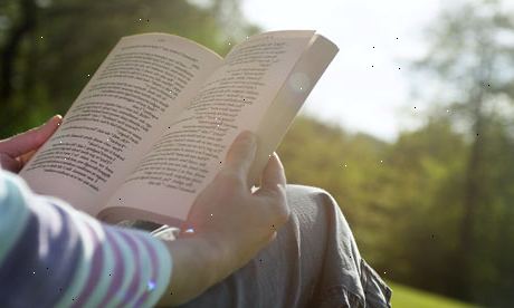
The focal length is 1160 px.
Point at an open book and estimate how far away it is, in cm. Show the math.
Pixel: (172, 122)
Endpoints: (34, 189), (333, 44)
Size in pixels = √((333 − 34)² + (189 − 44)²) = 332 px
True size ≈ 24.0 cm
Distance = focal length × true size ÷ size in pixels = 1160 × 24.0 ÷ 332 = 83.9 cm
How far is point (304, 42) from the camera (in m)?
0.822
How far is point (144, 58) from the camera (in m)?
0.930
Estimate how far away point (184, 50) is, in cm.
91.9
